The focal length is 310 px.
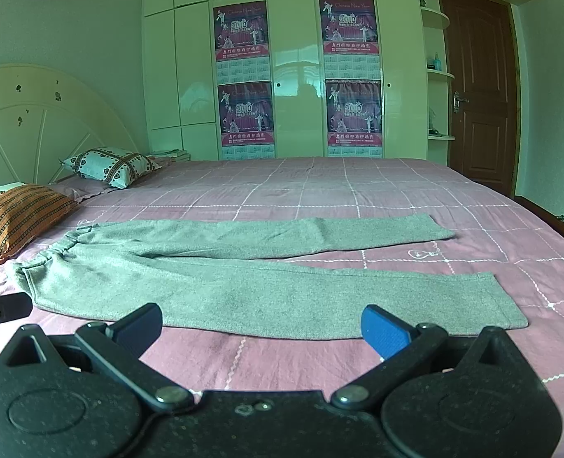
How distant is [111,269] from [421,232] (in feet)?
2.052

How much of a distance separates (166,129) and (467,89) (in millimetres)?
2566

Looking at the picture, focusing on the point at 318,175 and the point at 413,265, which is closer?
the point at 413,265

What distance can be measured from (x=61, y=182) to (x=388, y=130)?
2.003 m

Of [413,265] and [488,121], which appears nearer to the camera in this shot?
[413,265]

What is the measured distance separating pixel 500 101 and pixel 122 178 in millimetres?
3026

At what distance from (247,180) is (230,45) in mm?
1380

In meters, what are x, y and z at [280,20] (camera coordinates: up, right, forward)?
(1.436, 0.008, 1.770)

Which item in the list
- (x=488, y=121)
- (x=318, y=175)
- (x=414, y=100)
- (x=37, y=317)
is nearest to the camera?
(x=37, y=317)

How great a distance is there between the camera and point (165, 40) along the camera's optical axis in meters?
1.872

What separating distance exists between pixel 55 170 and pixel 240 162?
0.971 m

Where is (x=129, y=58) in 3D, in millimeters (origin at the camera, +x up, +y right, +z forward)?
(1241, -1074, 1771)

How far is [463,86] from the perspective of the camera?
84.56 inches

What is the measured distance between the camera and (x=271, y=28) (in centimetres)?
179.9

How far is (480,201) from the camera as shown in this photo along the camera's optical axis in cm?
75.2

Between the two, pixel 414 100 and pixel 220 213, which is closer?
pixel 220 213

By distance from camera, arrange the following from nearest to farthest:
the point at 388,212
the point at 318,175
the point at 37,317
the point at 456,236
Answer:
the point at 37,317 < the point at 456,236 < the point at 388,212 < the point at 318,175

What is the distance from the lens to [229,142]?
2148 mm

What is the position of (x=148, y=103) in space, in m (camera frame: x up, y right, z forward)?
(0.976, -1.015, 2.078)

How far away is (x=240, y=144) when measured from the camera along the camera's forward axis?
214.2 cm

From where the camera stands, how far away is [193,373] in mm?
280

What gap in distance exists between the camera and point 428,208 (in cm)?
74.1

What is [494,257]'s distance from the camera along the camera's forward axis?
482 mm
